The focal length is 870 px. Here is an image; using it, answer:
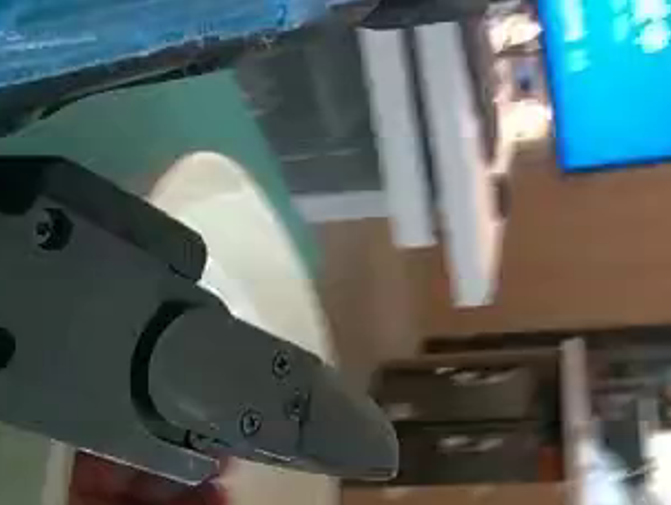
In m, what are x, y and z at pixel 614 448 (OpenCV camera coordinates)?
(1.008, 0.704, 3.096)

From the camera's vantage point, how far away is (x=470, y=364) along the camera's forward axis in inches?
121.76

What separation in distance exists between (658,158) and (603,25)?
25.1 cm

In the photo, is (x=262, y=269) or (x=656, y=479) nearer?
(x=262, y=269)

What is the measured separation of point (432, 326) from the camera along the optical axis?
359.6 centimetres

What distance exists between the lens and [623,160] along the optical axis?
4.720ft

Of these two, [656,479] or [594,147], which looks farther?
[656,479]

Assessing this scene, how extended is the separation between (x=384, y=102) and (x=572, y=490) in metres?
1.601

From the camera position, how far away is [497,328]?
3559mm

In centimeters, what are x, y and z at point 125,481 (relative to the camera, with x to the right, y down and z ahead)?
(-7.7, 8.4, 32.8)

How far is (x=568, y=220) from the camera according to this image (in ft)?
12.155

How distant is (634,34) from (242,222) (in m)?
1.118

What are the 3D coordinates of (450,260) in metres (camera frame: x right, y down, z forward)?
(0.184, 0.011, 1.372)

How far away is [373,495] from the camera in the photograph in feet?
8.457

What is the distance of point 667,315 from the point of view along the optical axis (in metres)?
3.470

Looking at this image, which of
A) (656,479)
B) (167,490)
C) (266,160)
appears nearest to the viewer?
(167,490)

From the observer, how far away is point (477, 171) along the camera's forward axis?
1.367 meters

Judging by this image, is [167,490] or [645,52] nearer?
[167,490]

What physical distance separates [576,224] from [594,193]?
171 millimetres

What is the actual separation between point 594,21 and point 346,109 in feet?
1.422

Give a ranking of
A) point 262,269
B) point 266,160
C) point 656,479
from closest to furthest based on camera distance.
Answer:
point 262,269 → point 266,160 → point 656,479

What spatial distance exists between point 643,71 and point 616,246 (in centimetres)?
238.0

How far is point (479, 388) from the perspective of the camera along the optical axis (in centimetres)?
295.9
